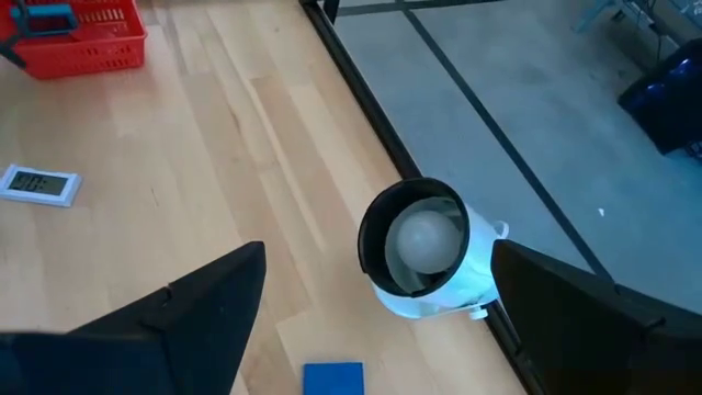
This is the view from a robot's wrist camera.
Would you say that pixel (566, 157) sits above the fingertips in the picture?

Yes.

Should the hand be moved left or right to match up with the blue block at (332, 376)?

It's left for the blue block at (332, 376).

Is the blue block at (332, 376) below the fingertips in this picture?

Yes.

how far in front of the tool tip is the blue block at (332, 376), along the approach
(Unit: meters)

Estimated 0.181 m.

